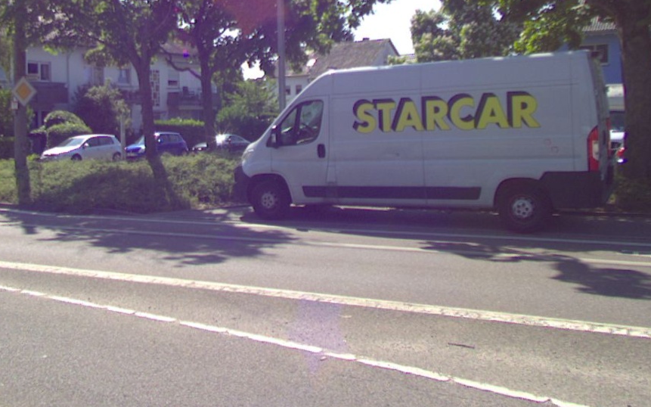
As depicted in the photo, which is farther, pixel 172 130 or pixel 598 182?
pixel 172 130

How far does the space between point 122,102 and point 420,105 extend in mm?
34234

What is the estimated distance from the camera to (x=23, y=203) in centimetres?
1499

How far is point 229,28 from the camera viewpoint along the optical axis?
25.7 metres

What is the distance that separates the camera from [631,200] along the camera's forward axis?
1316 cm

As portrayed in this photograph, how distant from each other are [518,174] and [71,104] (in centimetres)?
3814

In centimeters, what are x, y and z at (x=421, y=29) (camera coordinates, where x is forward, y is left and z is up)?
(3662, -447, 810)

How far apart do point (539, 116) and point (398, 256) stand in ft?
10.7

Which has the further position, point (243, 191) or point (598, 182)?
point (243, 191)

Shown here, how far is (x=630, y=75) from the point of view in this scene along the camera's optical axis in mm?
13544

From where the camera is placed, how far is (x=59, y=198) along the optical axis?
15.0 metres

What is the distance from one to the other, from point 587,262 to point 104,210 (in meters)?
8.86

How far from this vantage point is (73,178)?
649 inches

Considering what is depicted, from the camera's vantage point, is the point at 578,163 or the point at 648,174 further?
the point at 648,174

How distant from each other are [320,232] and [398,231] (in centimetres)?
121

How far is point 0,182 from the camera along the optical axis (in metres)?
16.4

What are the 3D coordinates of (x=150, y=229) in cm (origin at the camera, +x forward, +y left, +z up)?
(1214, 287, -43)

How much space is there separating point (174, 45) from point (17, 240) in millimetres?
18025

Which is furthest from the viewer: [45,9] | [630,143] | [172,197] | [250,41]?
[250,41]

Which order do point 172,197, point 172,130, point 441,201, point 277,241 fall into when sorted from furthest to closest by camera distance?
1. point 172,130
2. point 172,197
3. point 441,201
4. point 277,241

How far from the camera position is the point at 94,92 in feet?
137

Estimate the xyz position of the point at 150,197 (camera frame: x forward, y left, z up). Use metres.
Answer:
(14.67, 3.48, 0.10)

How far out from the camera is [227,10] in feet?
80.0
